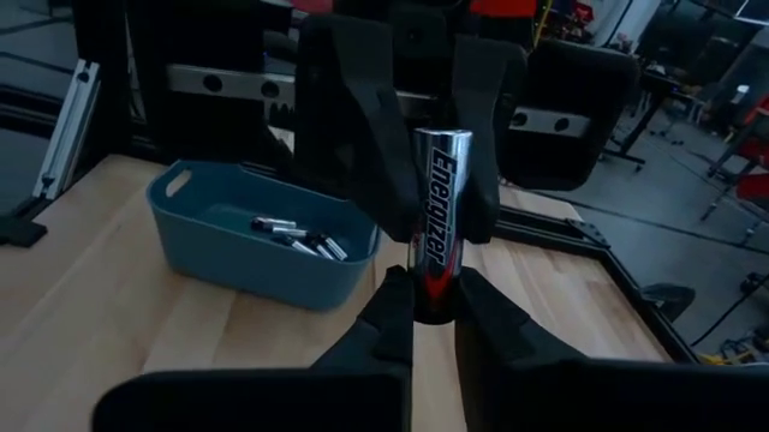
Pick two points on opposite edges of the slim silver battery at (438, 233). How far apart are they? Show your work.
Actual size ≈ 4.0 cm
Opposite edges: (436, 298), (442, 130)
Size in the image = √((442 - 436)² + (298 - 130)²) = 168 px
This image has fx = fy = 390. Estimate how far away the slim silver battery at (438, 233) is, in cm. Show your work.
Distance from the camera = focal length × actual size / size in the image = 390 × 4.0 / 168 = 9.3 cm
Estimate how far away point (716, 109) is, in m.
4.288
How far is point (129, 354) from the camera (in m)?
0.290
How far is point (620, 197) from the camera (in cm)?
328.3
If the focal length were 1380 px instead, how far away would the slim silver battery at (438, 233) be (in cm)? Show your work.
Distance from the camera = focal length × actual size / size in the image = 1380 × 4.0 / 168 = 32.9 cm
